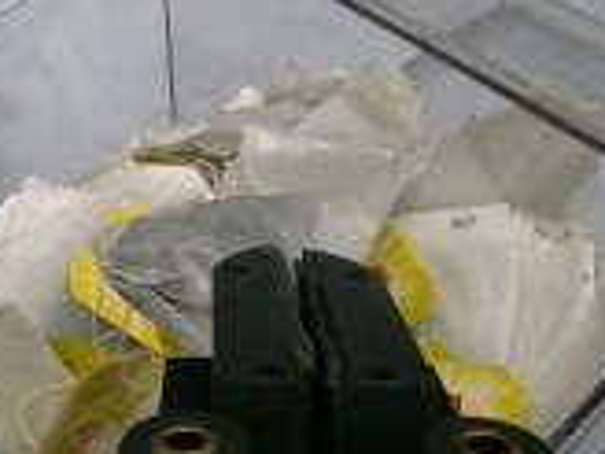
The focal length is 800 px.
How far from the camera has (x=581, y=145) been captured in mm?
160

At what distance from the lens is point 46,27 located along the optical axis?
0.19m

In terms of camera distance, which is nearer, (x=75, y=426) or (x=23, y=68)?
(x=75, y=426)

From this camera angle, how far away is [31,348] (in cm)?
14.8

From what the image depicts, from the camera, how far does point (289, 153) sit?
16.8cm

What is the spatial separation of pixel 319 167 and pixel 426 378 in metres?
0.09

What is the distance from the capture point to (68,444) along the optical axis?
0.485 ft

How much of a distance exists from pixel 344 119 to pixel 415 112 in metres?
0.02

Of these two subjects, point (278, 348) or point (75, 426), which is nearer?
point (278, 348)

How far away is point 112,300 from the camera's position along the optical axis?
16.8 centimetres

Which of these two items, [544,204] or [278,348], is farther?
[544,204]

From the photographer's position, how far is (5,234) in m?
0.18

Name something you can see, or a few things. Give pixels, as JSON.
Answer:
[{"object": "greyish tea bag", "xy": [182, 263]}, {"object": "box", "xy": [477, 38]}]

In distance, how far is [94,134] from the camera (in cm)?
22.0

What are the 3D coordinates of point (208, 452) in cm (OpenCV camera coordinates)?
(-0.8, 2.0, 7.0)

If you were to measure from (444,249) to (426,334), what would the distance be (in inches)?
0.71

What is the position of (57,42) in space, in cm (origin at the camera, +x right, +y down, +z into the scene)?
(-6.0, -4.5, 19.3)

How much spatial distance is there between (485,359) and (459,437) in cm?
9.3
